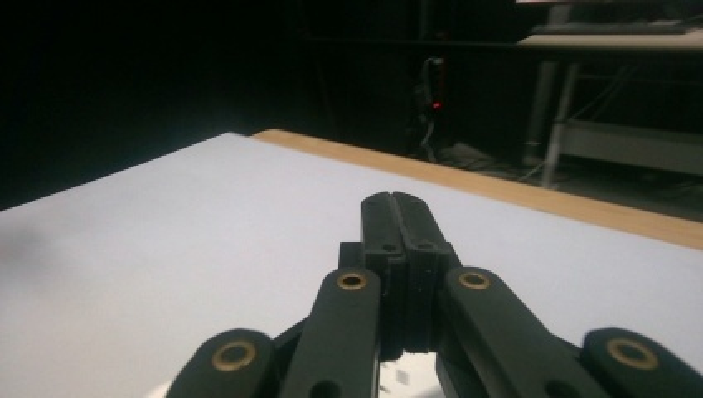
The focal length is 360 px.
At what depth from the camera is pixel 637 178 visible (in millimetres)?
1803

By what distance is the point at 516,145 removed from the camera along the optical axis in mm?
2047

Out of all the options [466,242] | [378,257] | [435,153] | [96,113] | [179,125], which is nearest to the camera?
[378,257]

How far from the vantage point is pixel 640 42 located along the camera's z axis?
1076mm

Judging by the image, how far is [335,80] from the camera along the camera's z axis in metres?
1.684

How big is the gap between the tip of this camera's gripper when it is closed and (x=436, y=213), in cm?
31.6

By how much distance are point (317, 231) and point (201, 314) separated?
0.144 meters

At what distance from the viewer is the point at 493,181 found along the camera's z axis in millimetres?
509

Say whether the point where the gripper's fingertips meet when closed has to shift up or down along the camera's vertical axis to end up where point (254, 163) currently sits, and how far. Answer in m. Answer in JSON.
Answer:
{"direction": "up", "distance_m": 0.066}

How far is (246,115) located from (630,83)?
181.6cm

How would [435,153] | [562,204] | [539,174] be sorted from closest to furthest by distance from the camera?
[562,204] < [539,174] < [435,153]

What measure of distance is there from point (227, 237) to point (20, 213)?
284 mm

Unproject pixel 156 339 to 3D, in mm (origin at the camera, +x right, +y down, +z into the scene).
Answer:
(-146, 105, 270)

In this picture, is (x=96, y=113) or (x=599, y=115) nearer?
(x=96, y=113)

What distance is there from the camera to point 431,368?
20.6 cm

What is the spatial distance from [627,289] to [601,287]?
20 mm

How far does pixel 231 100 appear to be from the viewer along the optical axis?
51.99 inches

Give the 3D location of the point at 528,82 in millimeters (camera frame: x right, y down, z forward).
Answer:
(934, -620, 1878)

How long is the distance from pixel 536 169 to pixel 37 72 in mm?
2139

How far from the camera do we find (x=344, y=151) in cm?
62.9

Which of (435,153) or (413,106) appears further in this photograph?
(435,153)

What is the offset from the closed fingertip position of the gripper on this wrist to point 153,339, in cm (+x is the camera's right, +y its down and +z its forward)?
(-15.8, 9.7, 15.8)

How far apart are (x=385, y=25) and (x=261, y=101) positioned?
26.26 inches

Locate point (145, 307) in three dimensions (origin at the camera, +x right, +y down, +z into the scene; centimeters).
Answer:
(-17.1, 9.0, 29.8)

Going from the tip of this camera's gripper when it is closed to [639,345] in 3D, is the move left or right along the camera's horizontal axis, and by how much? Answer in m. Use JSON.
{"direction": "right", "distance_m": 0.038}

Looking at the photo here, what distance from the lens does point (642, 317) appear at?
275mm

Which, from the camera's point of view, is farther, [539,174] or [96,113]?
[539,174]
